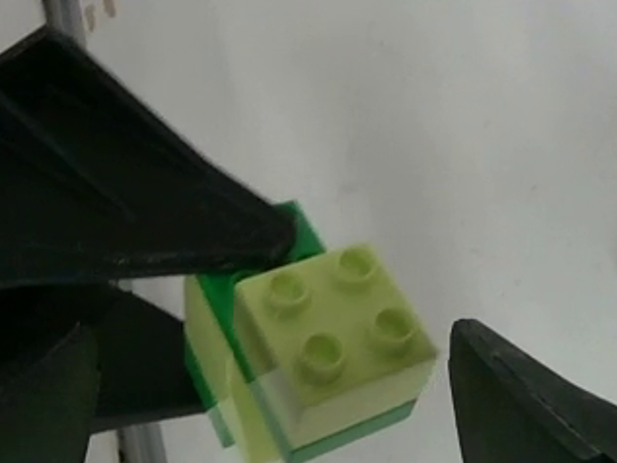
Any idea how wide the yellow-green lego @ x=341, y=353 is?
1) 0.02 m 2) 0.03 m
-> 2) 0.03 m
